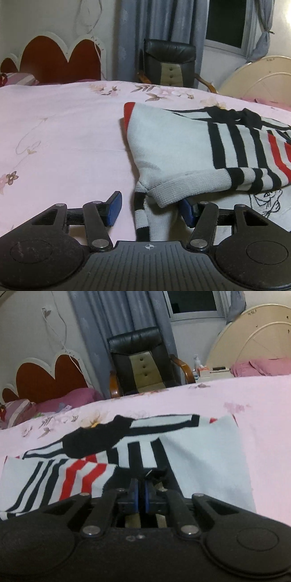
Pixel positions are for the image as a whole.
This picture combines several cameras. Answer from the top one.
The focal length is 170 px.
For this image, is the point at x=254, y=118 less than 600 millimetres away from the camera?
yep
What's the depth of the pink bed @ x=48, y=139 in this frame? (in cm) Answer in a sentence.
Looking through the camera, the pink bed @ x=48, y=139 is about 22.5 centimetres away.
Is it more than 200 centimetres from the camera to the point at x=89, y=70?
nope
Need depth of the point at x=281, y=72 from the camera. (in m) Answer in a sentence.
In camera coordinates, the point at x=281, y=72 has a depth of 1.323 metres.
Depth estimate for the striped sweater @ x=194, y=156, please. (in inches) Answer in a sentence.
The distance from the camera to the striped sweater @ x=194, y=156 is 7.7 inches.
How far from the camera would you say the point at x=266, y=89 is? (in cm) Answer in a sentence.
From where the picture was taken, the point at x=266, y=89 is about 147.3 centimetres away.
